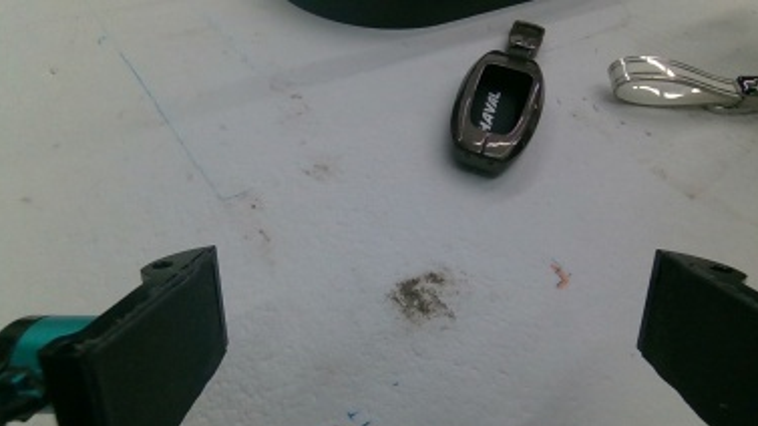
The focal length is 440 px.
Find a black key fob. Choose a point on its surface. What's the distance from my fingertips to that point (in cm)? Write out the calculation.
Where the fingertips would meet: pixel (425, 270), depth ≈ 11.4 cm
Black key fob: pixel (501, 91), depth ≈ 22.4 cm
Ahead = object depth - fingertip depth = 22.4 - 11.4 = 11.0 cm
Right of the fingertips ≈ 4.9 cm
Down from the fingertips ≈ -8.5 cm
Distance = sqrt(ahead^2 + right^2 + down^2) = sqrt(11.0^2 + 4.9^2 + (-8.5)^2) = 14.7 cm
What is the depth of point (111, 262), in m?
0.156
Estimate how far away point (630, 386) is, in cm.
14.6
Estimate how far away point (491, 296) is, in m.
0.163
